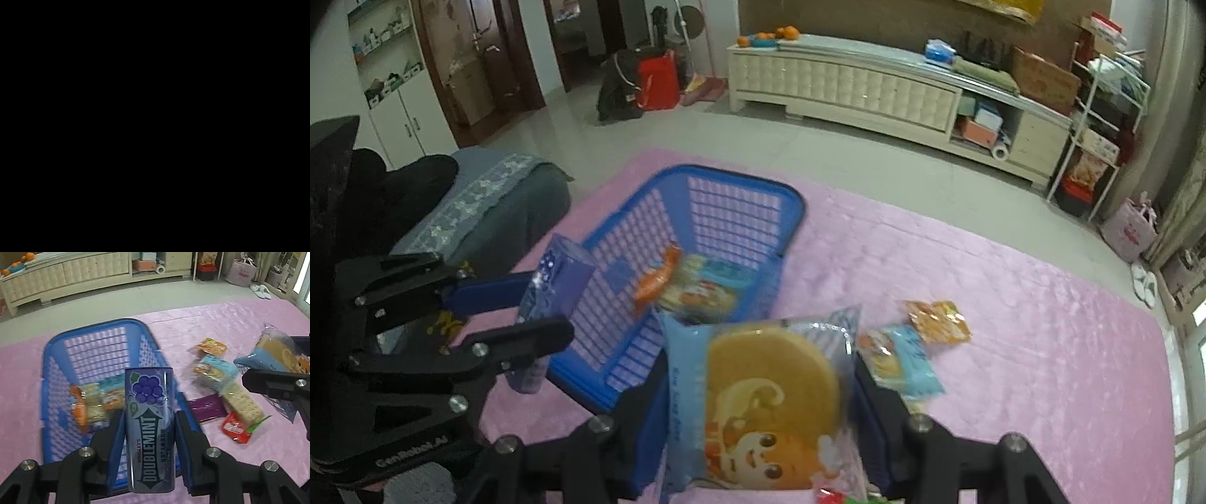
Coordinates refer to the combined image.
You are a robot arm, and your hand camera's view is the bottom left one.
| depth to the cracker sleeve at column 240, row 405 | 36 cm. |
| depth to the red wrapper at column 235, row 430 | 33 cm. |
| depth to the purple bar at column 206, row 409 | 36 cm. |
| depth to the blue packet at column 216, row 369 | 38 cm. |
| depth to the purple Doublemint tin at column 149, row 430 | 11 cm. |
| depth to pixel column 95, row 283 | 145 cm. |
